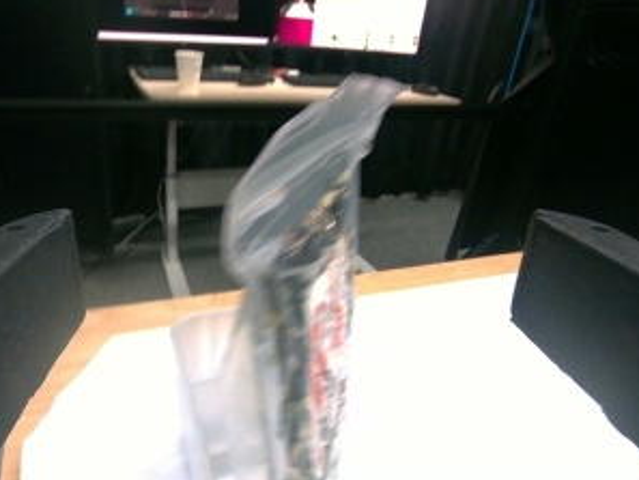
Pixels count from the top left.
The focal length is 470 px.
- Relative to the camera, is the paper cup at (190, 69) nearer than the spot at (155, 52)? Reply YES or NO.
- YES
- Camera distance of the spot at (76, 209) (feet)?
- 5 ft
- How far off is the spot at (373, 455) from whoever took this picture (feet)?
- 1 ft
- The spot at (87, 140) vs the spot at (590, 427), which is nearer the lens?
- the spot at (590, 427)
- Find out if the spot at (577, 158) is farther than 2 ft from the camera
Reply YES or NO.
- YES
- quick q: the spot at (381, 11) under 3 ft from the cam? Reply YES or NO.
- NO
